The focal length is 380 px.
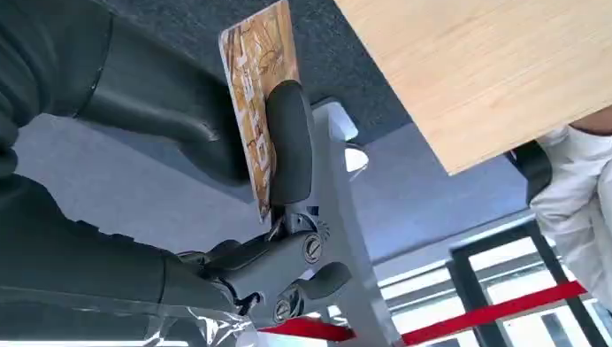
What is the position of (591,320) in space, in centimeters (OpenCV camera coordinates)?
(197.1, 102.1, 274.0)

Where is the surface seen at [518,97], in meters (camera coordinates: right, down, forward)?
(0.263, -0.094, 0.487)

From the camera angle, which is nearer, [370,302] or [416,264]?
[370,302]

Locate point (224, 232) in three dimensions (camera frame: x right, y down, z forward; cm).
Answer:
(-50.8, 36.3, 233.8)

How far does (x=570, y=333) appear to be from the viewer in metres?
2.79

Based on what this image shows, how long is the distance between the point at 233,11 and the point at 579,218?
3.430ft

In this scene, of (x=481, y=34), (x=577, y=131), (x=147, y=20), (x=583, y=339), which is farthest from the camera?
(x=583, y=339)

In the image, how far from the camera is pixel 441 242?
328.9 cm

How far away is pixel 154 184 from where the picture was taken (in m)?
1.76

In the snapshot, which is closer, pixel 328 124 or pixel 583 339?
pixel 328 124

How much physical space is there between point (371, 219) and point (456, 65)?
2280 millimetres

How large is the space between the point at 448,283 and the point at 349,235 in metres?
2.43

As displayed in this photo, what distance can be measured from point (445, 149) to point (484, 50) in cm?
17.7

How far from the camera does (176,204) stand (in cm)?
195.7

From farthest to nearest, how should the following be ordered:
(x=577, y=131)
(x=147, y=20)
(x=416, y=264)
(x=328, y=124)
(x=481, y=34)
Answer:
(x=416, y=264), (x=328, y=124), (x=147, y=20), (x=577, y=131), (x=481, y=34)

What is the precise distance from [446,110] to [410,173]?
5.823ft

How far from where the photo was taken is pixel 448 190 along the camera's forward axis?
2.50 meters

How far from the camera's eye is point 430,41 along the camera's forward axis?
14.70 inches

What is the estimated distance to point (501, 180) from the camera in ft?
8.34

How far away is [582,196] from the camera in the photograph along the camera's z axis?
0.89 meters

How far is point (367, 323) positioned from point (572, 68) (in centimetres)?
89.6

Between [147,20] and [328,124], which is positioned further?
[328,124]

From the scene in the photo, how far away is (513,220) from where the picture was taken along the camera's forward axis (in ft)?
10.30
